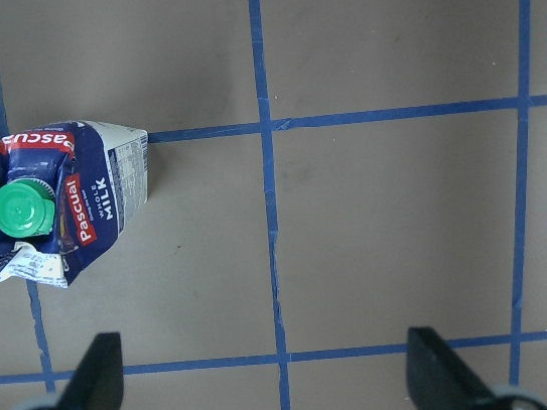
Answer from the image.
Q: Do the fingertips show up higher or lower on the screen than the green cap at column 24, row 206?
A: lower
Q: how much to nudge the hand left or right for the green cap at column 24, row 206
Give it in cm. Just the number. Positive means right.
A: -12.0
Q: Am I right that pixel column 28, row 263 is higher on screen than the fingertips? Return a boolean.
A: true
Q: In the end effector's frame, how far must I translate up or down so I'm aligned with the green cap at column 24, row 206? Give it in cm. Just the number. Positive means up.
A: 2.9
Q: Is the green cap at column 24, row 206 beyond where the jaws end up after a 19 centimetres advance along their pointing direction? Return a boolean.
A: false
